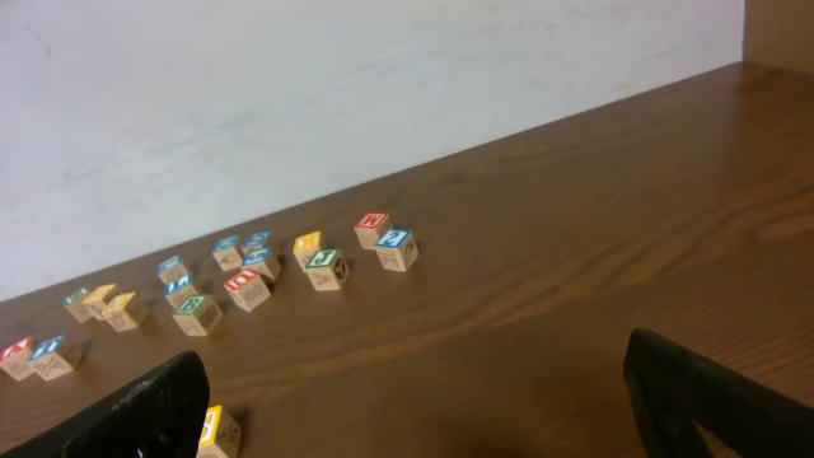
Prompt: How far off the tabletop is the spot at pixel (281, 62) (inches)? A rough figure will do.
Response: 8 inches.

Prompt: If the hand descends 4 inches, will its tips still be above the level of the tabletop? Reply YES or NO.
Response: YES.

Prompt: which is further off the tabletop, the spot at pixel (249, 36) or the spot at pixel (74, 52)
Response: The spot at pixel (74, 52).

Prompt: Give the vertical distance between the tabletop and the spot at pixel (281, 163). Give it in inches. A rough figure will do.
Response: 3 inches.

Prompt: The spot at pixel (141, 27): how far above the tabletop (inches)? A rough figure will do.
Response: 11 inches.

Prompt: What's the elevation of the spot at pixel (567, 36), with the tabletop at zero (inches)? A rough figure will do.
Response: 4 inches.

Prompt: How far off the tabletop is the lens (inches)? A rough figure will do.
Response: 10 inches.

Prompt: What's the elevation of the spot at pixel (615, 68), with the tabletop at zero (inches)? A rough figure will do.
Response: 2 inches.

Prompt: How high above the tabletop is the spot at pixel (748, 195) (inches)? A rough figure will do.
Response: 0 inches.

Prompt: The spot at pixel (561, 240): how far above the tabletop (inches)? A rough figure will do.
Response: 0 inches.

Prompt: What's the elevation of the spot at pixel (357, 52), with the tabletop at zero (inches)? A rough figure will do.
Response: 7 inches.

